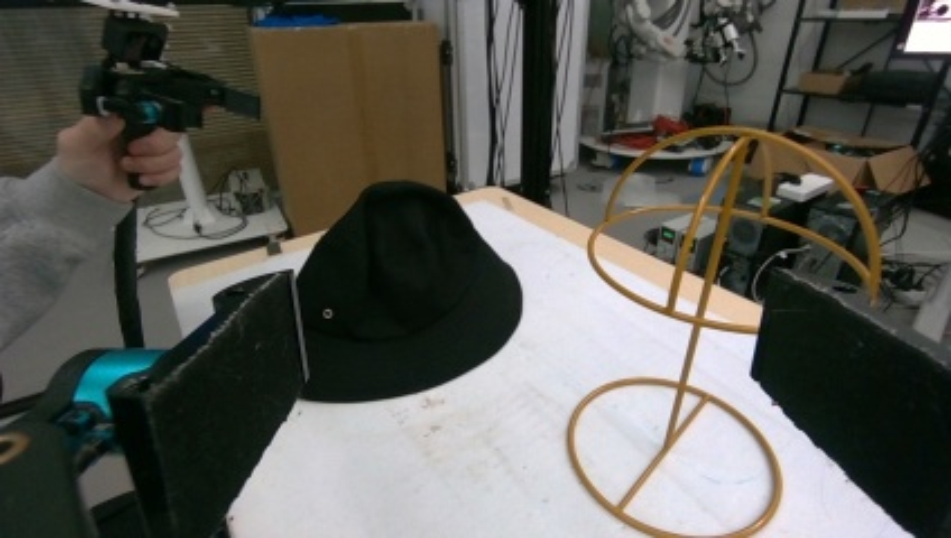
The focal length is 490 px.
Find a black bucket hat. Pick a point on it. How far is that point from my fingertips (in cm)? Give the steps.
Where the fingertips would meet: pixel (513, 296), depth: about 11.2 cm
Black bucket hat: pixel (407, 285), depth: about 48.3 cm
Forward = object depth - fingertip depth = 48.3 - 11.2 = 37.1 cm
Right of the fingertips: about -7.6 cm
Down from the fingertips: about 1.1 cm
Straight-line distance = sqrt(forward^2 + right^2 + down^2) = sqrt(37.1^2 + (-7.6)^2 + 1.1^2) = 37.9 cm
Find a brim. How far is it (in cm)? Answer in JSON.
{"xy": [364, 370], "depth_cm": 46.2}
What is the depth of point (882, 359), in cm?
6.4
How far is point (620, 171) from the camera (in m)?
3.103
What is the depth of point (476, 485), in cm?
36.6
